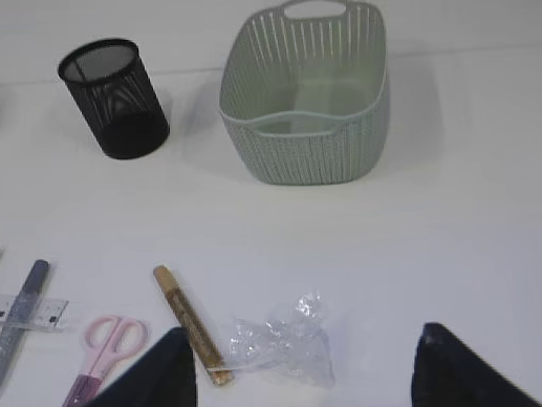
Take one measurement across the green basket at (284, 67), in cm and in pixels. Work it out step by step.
Physical size ≈ 15.5 cm
Edge pixels: (220, 92), (388, 92)
Size in pixels = 388 − 220 = 168 px
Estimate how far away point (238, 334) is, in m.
0.411
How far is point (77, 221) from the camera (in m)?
0.519
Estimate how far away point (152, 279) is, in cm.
45.9
